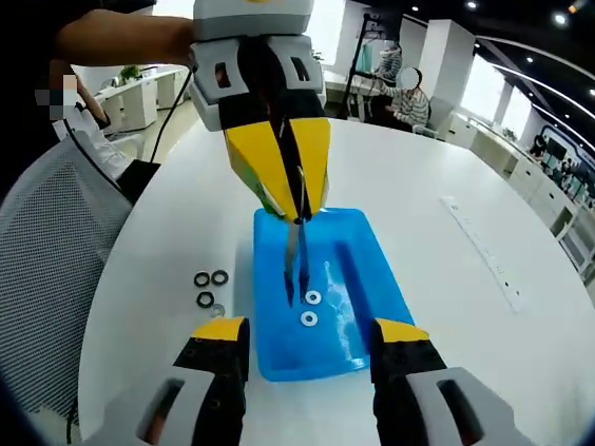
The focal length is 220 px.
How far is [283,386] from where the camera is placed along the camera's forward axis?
151mm

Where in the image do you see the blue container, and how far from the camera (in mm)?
(353, 311), 209 mm

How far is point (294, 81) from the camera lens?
0.107 meters

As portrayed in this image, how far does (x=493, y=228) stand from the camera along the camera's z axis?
0.354 metres

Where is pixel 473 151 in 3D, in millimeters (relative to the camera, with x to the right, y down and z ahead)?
(2356, -978, 2211)

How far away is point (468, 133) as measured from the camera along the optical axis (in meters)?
2.202

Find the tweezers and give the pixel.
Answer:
(303, 262)

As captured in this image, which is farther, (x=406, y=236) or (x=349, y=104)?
(x=349, y=104)

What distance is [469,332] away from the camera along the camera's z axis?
7.35 inches

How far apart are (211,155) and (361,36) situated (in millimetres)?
1785

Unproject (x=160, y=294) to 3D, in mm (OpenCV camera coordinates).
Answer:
(-146, 76, 196)

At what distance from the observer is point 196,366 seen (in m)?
0.064

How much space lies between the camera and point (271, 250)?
25.7 cm

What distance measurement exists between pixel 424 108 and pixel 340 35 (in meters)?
2.685

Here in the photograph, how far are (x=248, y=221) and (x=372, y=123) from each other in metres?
2.261

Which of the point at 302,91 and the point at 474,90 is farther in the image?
the point at 474,90

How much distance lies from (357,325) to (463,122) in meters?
3.457

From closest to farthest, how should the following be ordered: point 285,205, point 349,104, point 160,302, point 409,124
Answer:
1. point 285,205
2. point 160,302
3. point 409,124
4. point 349,104

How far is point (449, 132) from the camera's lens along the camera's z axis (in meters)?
2.702
